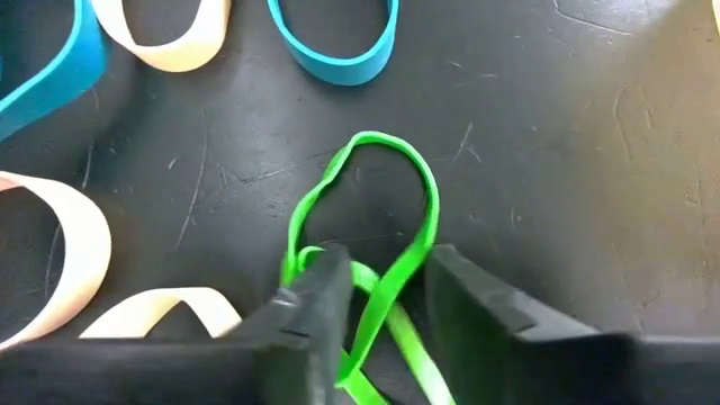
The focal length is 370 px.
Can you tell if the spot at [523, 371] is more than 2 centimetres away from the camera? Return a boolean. True
